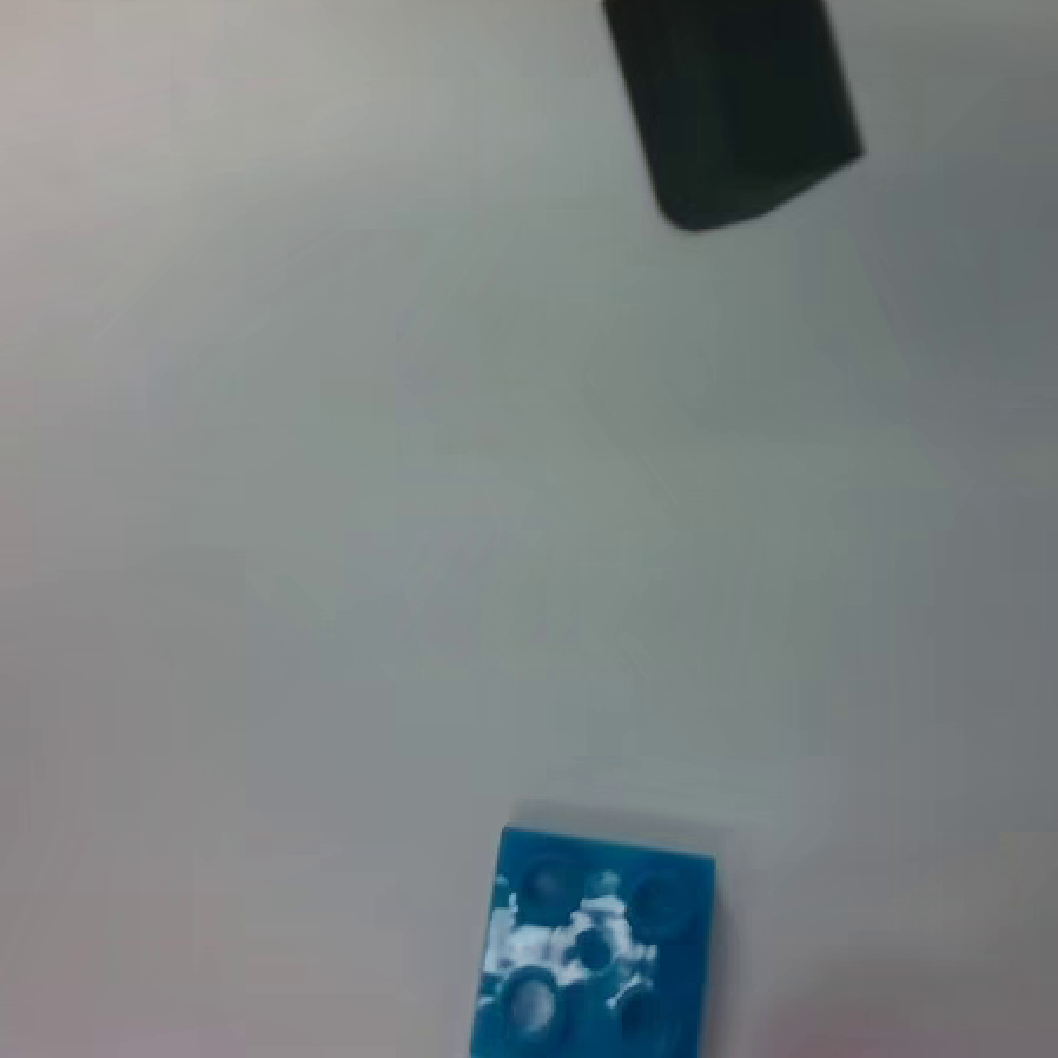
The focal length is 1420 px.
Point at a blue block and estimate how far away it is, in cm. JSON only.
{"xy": [594, 948], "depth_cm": 19.9}
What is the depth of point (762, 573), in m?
0.224
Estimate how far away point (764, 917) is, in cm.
20.7
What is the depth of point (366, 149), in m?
0.250
